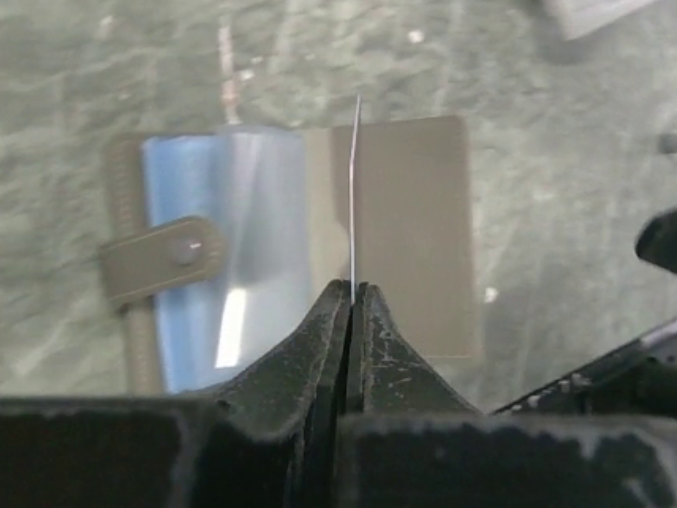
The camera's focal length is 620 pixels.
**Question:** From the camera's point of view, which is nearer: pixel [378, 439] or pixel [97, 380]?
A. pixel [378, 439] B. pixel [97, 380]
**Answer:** A. pixel [378, 439]

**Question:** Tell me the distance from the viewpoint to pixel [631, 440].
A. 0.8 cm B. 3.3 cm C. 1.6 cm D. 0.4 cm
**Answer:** B. 3.3 cm

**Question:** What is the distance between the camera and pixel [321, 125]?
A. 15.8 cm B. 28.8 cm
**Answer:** B. 28.8 cm

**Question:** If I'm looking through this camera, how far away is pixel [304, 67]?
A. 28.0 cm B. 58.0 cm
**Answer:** A. 28.0 cm

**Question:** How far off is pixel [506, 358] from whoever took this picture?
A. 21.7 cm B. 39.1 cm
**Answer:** B. 39.1 cm

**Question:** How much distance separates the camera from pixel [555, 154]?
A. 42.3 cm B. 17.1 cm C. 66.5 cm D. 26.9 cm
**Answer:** A. 42.3 cm

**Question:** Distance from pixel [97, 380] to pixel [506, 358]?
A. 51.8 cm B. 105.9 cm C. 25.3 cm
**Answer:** C. 25.3 cm

